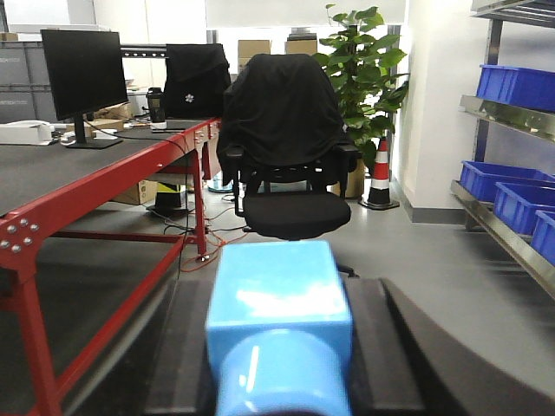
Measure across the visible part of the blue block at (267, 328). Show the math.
Real size ~ 2.9 cm
Edges: (205, 328), (353, 328)
Size in the image = 353 - 205 = 148 px
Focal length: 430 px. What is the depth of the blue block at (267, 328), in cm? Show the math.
Depth = focal length * real size / size in the image = 430 * 2.9 / 148 = 8.4 cm
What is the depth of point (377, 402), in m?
0.074
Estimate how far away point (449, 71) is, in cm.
258.7
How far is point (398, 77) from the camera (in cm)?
317.5
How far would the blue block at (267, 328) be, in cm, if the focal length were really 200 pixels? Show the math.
Depth = focal length * real size / size in the image = 200 * 2.9 / 148 = 3.9 cm
